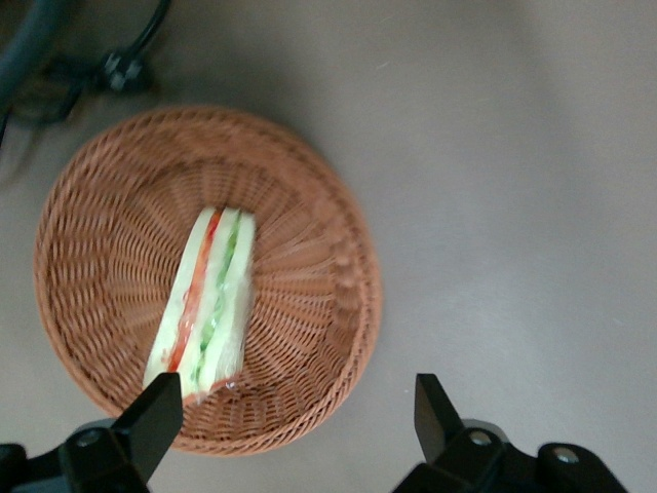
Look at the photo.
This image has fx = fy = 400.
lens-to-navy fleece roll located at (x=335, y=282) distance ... No navy fleece roll in this image.
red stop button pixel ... Not in this picture.
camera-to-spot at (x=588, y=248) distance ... 0.340 meters.
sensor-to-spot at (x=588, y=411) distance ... 0.367 meters.
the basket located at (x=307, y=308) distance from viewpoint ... 0.360 meters.
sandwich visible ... 1.
